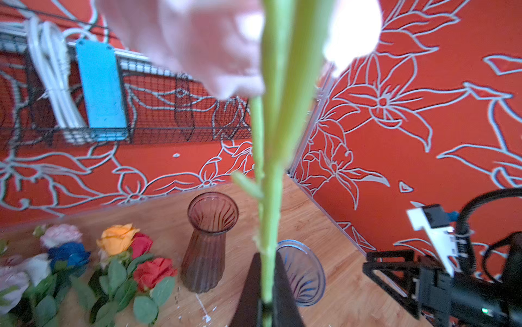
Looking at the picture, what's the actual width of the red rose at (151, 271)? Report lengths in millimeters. Something like 46 millimeters.
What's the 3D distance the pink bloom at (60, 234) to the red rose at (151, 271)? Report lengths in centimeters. Somewhere around 20.7 centimeters.
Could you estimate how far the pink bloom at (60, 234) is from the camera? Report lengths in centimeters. It's about 39.2 centimeters away.
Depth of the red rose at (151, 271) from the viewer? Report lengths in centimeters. I'd say 39.4 centimeters.
